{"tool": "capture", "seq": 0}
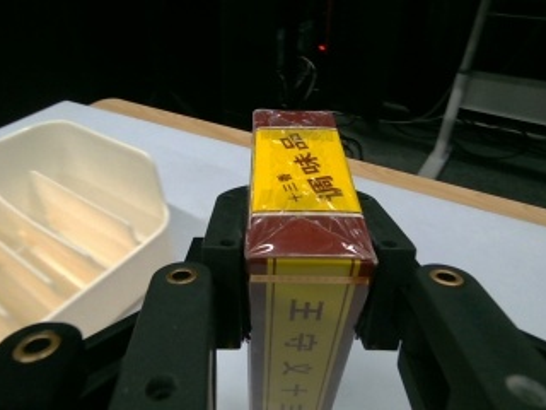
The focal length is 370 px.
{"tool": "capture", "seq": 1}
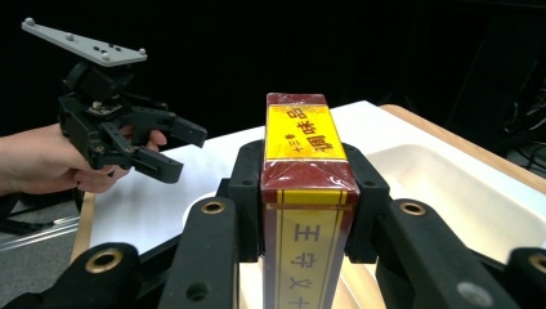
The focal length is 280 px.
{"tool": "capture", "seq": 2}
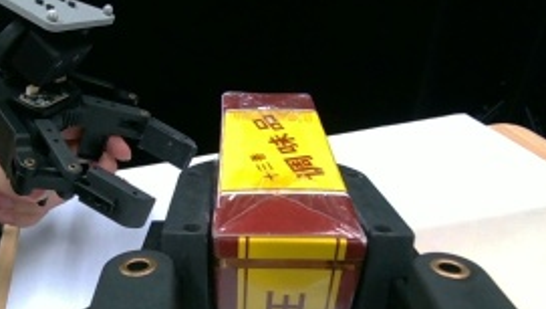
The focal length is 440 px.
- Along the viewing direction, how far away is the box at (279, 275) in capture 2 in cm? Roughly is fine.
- 8 centimeters or so.
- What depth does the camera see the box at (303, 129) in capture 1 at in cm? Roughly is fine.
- Roughly 10 centimeters from the viewpoint.
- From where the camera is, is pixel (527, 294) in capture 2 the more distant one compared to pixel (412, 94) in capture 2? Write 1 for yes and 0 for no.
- 0
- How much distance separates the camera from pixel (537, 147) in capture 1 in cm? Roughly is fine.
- Depth: 148 centimeters.
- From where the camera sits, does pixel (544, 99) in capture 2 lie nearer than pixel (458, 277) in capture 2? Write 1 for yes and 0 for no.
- 0
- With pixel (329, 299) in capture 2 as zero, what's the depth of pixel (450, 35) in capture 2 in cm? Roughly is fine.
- 114 centimeters farther.
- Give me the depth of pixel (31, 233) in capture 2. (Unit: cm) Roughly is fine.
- Around 38 centimeters.
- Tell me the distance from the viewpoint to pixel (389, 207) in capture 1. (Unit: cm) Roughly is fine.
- Roughly 7 centimeters.
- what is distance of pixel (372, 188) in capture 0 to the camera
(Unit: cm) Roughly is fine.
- The camera is 36 centimeters from pixel (372, 188) in capture 0.
